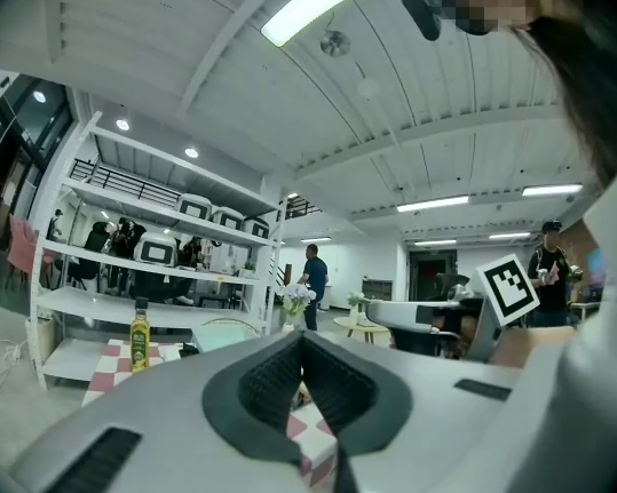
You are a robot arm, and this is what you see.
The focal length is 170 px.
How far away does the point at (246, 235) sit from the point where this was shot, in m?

1.537 metres

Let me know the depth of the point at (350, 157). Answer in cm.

215.6 centimetres

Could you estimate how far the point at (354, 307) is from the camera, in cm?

152.4 centimetres

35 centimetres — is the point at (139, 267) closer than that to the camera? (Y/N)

N

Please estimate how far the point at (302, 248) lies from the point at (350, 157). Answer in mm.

3805 millimetres

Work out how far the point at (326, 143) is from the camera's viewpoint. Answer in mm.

2175 millimetres

